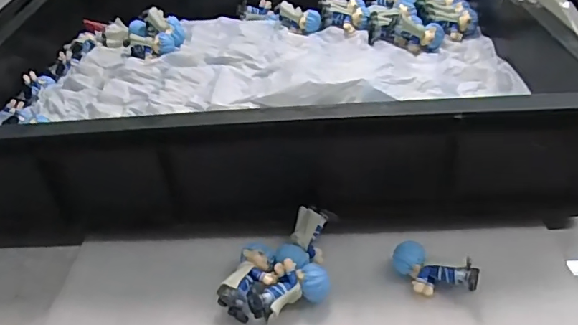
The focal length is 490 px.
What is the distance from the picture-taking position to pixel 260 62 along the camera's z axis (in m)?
0.552

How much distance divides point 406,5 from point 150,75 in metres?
0.333

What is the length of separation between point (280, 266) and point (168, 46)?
13.63 inches

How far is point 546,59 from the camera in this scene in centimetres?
45.5

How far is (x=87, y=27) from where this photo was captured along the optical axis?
0.683 metres

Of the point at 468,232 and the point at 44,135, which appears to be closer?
the point at 44,135

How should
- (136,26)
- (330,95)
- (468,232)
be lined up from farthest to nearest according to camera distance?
(136,26) > (330,95) > (468,232)

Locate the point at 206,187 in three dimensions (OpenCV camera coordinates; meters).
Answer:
(-0.072, 0.022, 0.426)

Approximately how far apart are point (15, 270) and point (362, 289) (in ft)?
0.979

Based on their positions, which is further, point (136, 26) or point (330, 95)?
point (136, 26)

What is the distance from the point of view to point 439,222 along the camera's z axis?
43.7 cm

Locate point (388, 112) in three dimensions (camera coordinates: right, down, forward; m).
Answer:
(0.074, -0.038, 0.372)

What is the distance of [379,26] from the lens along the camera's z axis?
1.887ft

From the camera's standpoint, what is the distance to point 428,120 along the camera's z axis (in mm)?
367

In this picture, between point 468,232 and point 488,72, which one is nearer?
point 468,232

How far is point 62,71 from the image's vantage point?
1.932ft

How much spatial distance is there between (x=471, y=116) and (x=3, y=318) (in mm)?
395

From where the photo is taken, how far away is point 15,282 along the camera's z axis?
16.14 inches

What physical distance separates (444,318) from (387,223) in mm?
95

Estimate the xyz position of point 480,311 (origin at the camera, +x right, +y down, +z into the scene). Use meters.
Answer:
(0.138, 0.107, 0.370)

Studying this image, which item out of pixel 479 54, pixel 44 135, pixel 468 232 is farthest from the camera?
pixel 479 54

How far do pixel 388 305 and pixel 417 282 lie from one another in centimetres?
2.9

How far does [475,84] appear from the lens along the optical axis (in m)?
0.490
